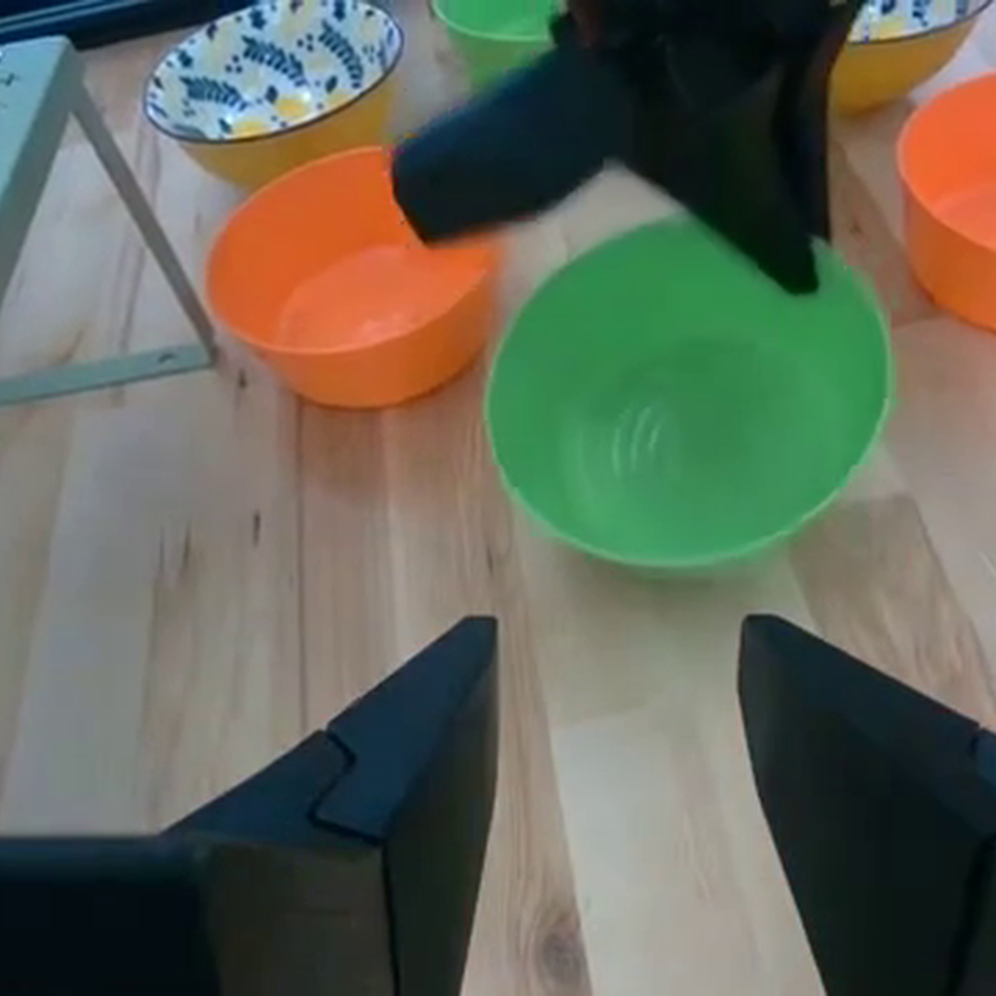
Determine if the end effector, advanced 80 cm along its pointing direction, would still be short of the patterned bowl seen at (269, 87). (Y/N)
N.
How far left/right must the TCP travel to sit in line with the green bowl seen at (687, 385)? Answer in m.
Right by 0.038 m.
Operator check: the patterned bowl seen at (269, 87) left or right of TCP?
Left.
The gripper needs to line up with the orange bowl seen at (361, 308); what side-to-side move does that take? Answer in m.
Left by 0.089 m.
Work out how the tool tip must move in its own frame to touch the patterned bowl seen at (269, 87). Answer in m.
Left by 0.152 m, up by 0.102 m, forward by 0.408 m.
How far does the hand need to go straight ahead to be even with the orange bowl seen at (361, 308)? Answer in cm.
About 29.5 cm.
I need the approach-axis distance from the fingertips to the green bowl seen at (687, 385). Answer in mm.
About 206 mm.
